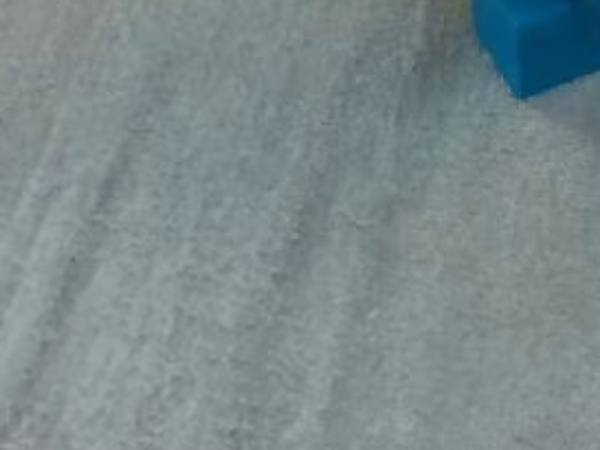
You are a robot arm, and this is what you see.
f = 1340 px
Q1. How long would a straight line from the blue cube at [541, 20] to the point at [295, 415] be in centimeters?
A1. roughly 16.5 cm

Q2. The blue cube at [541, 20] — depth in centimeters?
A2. roughly 47.3 cm

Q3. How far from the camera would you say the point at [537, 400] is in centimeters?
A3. roughly 42.6 cm

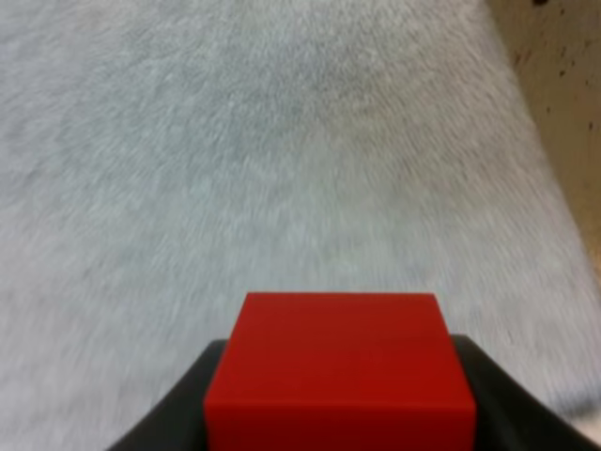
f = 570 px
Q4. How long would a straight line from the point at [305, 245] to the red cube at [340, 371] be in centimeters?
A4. roughly 14.5 cm

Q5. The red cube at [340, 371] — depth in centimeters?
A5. roughly 9.5 cm

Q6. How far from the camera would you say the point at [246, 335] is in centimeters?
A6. roughly 10.5 cm

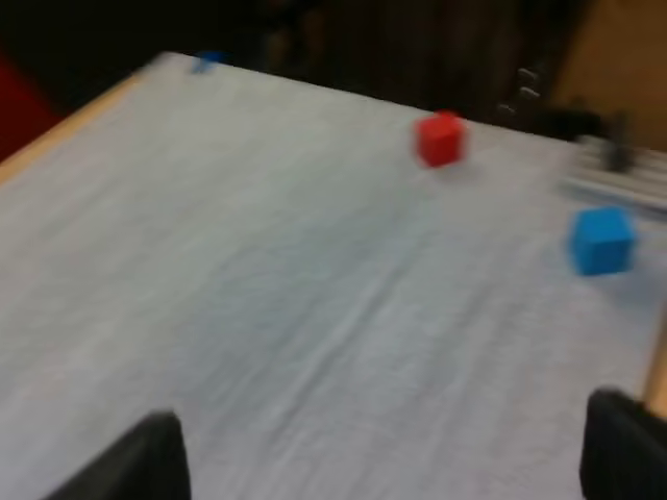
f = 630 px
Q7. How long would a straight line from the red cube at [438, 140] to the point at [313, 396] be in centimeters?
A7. roughly 25.1 cm

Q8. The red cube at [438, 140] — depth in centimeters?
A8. roughly 54.5 cm

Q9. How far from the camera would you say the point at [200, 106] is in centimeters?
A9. roughly 65.4 cm

